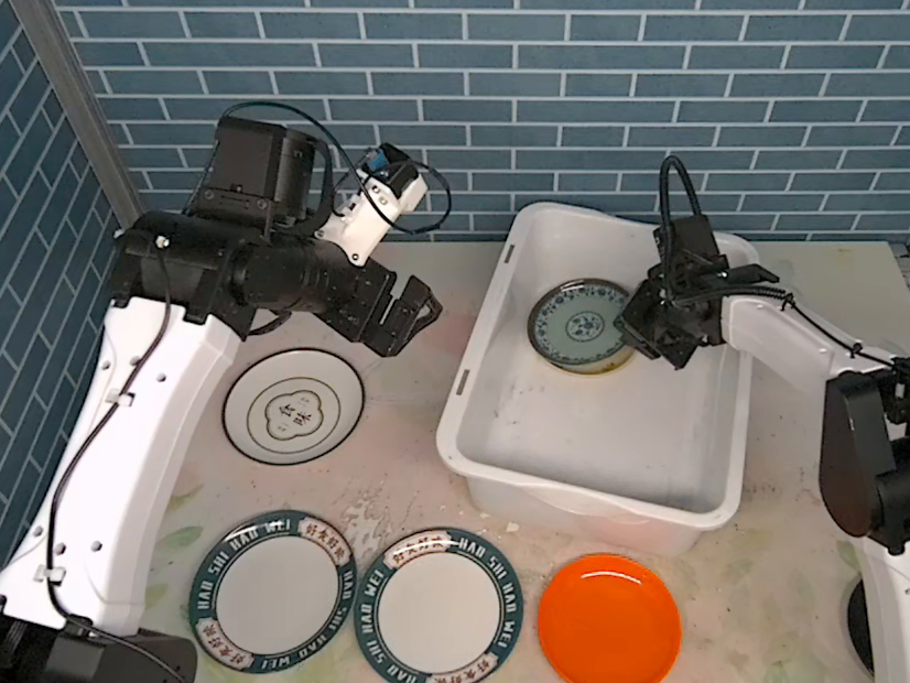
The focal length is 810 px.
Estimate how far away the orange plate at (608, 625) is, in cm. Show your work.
Physical span ≈ 15.3 cm
Edge pixels: (537, 625), (679, 625)
Apparent span = 679 − 537 = 142 px
Distance = focal length × physical span ÷ apparent span = 810 × 15.3 ÷ 142 = 87.3 cm
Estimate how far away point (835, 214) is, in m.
1.232
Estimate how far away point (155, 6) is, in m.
0.973
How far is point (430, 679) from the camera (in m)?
0.825
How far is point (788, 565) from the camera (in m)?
0.915
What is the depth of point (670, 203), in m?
0.871
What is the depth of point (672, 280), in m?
0.849
